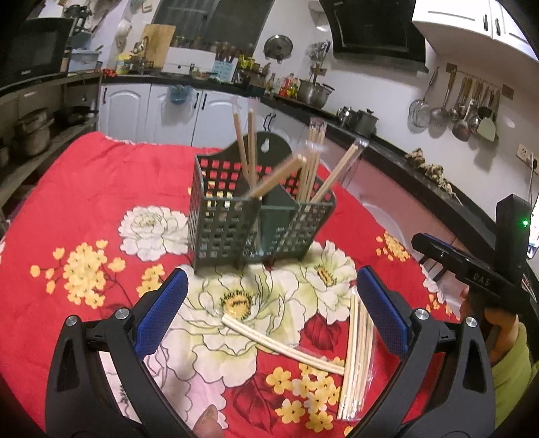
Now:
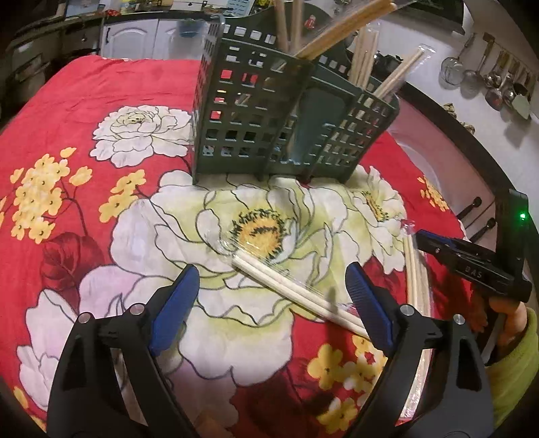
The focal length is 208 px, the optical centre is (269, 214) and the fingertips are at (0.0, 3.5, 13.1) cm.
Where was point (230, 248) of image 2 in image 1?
[220, 313]
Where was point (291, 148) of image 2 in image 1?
[256, 245]
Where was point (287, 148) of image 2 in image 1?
[254, 245]
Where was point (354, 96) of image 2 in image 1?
[294, 209]
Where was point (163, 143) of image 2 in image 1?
[171, 243]
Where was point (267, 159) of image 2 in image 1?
[240, 256]
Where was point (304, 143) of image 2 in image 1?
[266, 240]
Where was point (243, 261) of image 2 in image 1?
[227, 320]
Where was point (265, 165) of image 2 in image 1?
[240, 259]
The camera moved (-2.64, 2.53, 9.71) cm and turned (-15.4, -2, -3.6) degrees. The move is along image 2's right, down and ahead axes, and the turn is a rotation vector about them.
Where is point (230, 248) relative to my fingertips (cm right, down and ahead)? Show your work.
Same point in image 1: (220, 313)
Lens distortion: too large to triangulate
Estimated depth ≈ 12.5 cm
Right of the camera = (x − centre x) × depth / focal length = (230 − 269) × 12.5 / 208 = -2.3 cm
Down from the camera = (y − centre y) × depth / focal length = (248 − 214) × 12.5 / 208 = 2.0 cm
From the fingertips = (right, down, depth) − fingertips = (-2.3, 2.0, 12.5) − (0.0, 3.5, 13.1) = (-2.3, -1.5, -0.6) cm
Would the fingertips close on that exact spot? maybe
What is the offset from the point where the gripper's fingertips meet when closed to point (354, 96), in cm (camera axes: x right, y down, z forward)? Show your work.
Same point in image 1: (294, 209)
Lens distortion: too large to triangulate
Estimated depth ≈ 13.4 cm
Right of the camera ≈ 6.7 cm
Down from the camera ≈ -9.2 cm
From the fingertips = (right, down, depth) − fingertips = (6.7, -9.2, 13.4) − (0.0, 3.5, 13.1) = (6.7, -12.7, 0.3) cm
Would the fingertips close on that exact spot? no
